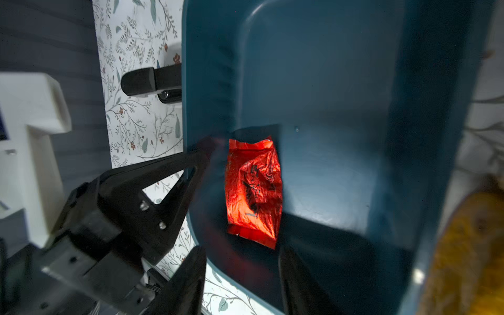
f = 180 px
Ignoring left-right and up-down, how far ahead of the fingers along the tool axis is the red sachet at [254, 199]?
7.2 cm
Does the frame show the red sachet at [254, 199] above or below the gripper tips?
above
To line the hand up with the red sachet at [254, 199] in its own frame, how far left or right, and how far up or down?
0.8 cm to the right, 2.4 cm down
